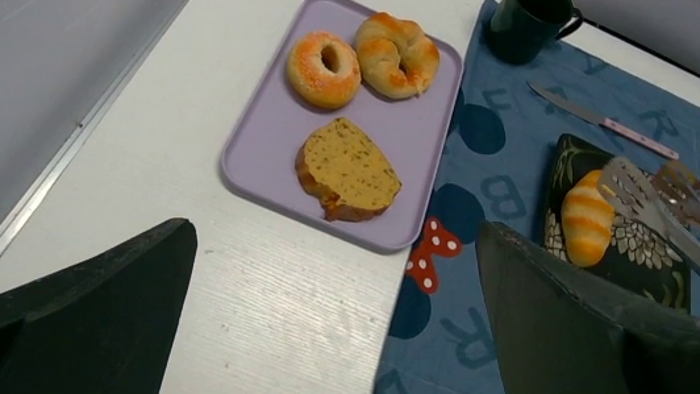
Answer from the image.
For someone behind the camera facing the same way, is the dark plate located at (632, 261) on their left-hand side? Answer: no
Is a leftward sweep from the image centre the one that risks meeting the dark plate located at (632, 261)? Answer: no
